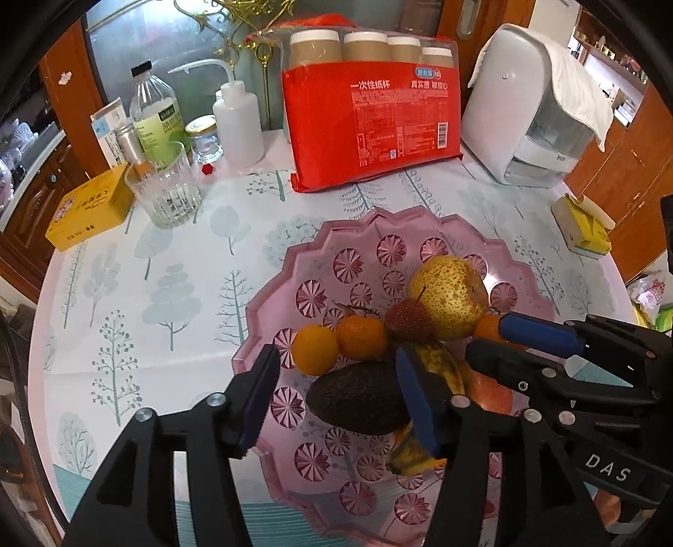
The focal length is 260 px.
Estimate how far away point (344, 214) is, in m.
0.303
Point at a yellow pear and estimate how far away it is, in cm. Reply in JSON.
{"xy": [447, 294], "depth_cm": 17.9}
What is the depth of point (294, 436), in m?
0.150
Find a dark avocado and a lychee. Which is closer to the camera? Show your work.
Dark avocado: pixel (360, 397), depth ≈ 15.3 cm
Lychee: pixel (406, 321), depth ≈ 17.7 cm
Comparison: 15.3 < 17.7
Closer: dark avocado
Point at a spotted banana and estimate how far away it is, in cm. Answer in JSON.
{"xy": [444, 367], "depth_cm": 16.5}
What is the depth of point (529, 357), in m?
0.089
